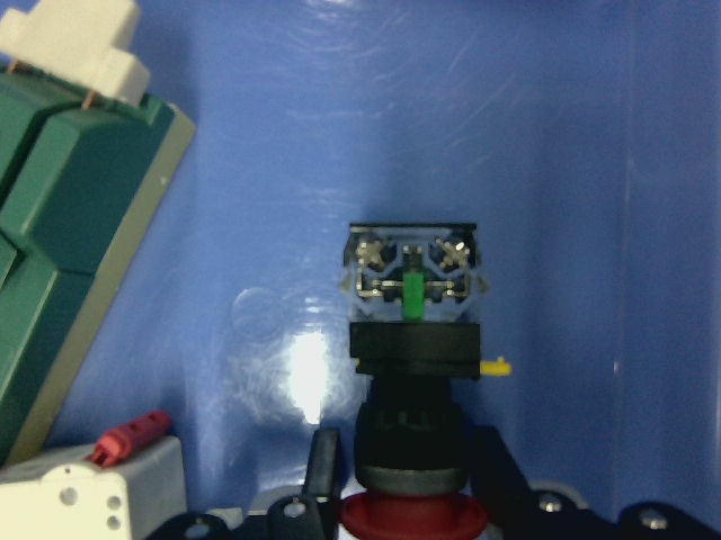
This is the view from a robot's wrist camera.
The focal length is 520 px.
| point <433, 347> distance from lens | 5.1 inches |
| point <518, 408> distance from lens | 6.0 inches |
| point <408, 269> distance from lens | 5.3 inches |
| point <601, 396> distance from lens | 6.0 inches |
